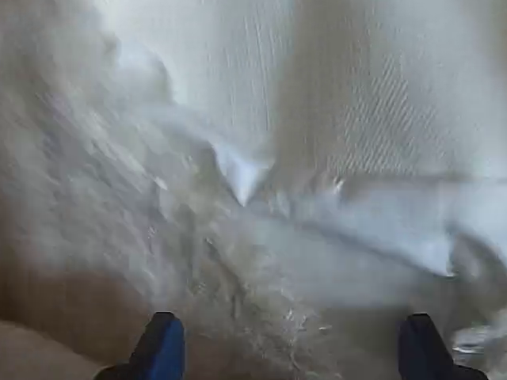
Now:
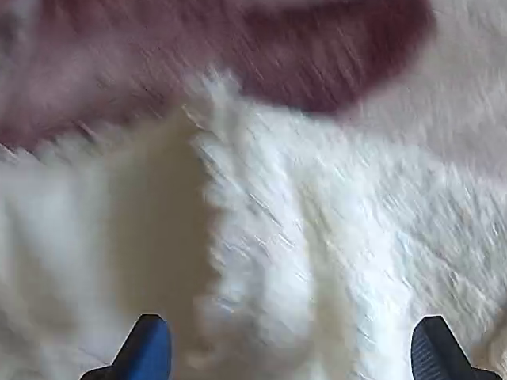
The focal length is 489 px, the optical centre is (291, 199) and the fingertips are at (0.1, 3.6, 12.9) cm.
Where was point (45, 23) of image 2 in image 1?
out of view
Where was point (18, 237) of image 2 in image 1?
[330, 12]
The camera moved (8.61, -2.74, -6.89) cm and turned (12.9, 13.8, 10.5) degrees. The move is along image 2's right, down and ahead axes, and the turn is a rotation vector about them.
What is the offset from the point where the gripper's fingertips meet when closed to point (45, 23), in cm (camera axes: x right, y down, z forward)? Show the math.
Match in image 1: out of view, so can't triangulate
Depth by eye: about 20.2 cm
Right of the camera: about -11.8 cm
Down from the camera: about -8.5 cm
Offset = (right, down, depth) - fingertips = (-11.8, -8.5, 20.2) - (0.1, 3.6, 12.9) = (-11.9, -12.1, 7.3) cm
If I closed now, would that point be between the fingertips? no
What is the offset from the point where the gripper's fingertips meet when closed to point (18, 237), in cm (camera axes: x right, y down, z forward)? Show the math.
Match in image 1: (330, 12)
Lens distortion: too large to triangulate
Depth by eye: about 18.3 cm
Right of the camera: about -11.5 cm
Down from the camera: about 1.6 cm
Offset = (right, down, depth) - fingertips = (-11.5, 1.6, 18.3) - (0.1, 3.6, 12.9) = (-11.6, -2.0, 5.4) cm
If I closed now, would that point be between the fingertips? no
